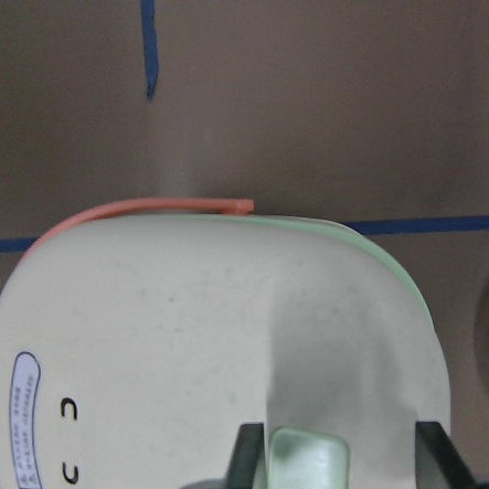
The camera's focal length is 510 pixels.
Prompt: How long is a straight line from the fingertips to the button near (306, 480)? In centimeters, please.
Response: 1.5 cm

